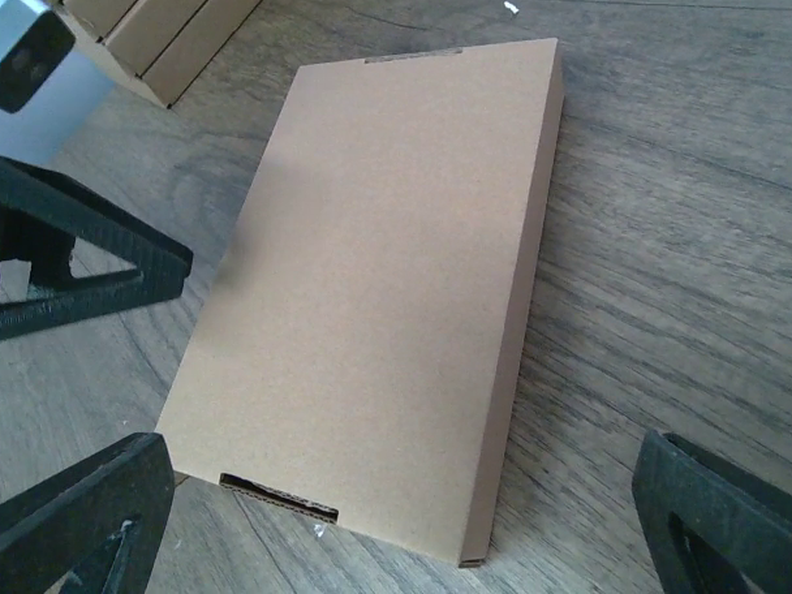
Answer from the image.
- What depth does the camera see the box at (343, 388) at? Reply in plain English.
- 17.6 centimeters.
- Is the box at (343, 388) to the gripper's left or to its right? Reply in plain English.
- Easy: left.
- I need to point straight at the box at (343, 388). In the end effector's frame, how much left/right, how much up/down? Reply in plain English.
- Move 2.0 centimeters left and 3.7 centimeters down.
